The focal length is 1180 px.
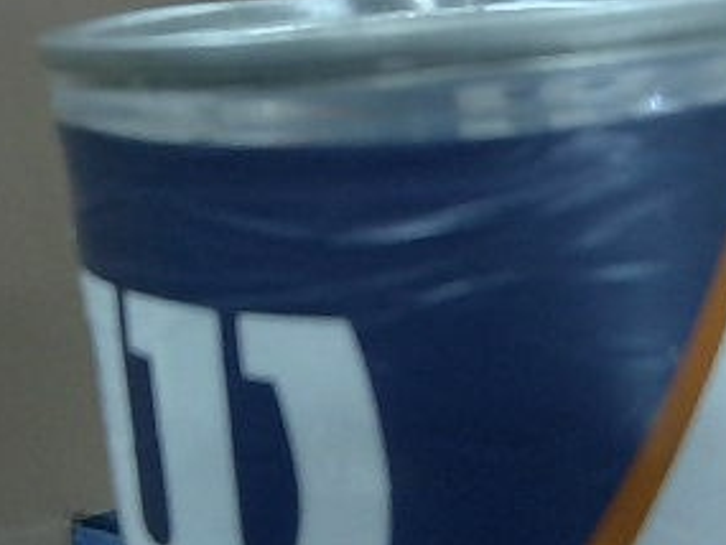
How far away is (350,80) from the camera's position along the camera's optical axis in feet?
0.341

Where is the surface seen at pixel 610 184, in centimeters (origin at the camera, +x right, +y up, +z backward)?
(2.3, 0.8, -10.8)

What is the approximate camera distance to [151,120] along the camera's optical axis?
4.34 inches

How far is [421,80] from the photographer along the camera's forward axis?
0.340 feet

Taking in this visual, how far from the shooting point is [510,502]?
10.2cm

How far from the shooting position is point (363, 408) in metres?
0.101

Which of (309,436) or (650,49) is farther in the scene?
(650,49)

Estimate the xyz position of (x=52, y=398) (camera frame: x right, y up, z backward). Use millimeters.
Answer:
(-64, -26, -245)

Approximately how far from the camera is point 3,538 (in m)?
0.247

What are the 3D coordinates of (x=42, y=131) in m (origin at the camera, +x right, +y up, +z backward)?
(-0.066, 0.029, -0.239)

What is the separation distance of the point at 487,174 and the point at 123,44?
0.041 m

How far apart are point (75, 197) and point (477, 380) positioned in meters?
0.069

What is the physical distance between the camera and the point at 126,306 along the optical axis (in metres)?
0.113

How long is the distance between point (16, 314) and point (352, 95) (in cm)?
15.7

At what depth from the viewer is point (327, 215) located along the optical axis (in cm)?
10.2

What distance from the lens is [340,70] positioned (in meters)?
0.105

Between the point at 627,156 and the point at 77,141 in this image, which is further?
the point at 77,141

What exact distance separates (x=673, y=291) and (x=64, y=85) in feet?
0.231

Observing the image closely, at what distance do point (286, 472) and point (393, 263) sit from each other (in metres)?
0.020
